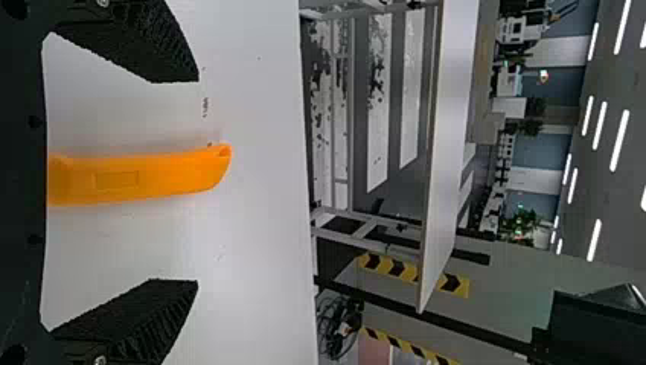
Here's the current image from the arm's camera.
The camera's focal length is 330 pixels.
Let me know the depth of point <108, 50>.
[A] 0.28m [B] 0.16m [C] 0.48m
B

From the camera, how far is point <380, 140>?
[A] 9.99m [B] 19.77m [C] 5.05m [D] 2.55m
D

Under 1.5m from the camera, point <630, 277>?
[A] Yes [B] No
B

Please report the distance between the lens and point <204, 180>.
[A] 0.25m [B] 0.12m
A

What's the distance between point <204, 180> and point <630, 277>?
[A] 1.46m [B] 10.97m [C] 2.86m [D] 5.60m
C

